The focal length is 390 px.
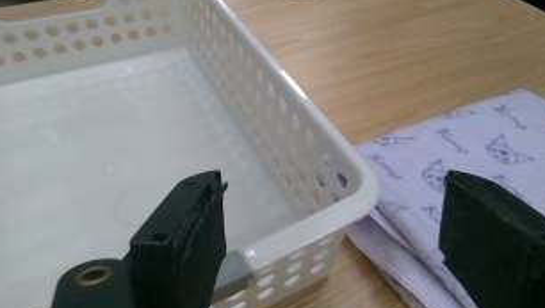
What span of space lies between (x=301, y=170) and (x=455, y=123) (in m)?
0.134

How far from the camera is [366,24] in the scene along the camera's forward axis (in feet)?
1.399

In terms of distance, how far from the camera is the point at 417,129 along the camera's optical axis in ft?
0.900

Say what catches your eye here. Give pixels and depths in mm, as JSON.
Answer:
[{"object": "cloth", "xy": [538, 150], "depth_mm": 257}]

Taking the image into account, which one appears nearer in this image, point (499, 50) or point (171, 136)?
point (171, 136)

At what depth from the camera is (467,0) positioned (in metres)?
0.478

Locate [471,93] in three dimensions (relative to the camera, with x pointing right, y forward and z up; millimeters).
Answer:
(179, 343, 55)

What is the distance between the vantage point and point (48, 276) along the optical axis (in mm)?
213

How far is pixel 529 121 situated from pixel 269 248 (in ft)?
0.790

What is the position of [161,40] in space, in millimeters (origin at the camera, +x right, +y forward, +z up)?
(-101, 363, 103)

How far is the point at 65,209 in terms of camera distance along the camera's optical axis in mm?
244

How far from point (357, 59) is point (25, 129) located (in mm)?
286

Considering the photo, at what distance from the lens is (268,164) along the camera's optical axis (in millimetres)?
262

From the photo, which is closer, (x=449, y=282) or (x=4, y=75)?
(x=449, y=282)

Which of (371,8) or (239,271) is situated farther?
(371,8)

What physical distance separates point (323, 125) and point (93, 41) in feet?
0.817

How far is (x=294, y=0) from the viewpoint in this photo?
1.516 ft

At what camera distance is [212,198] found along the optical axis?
0.296ft
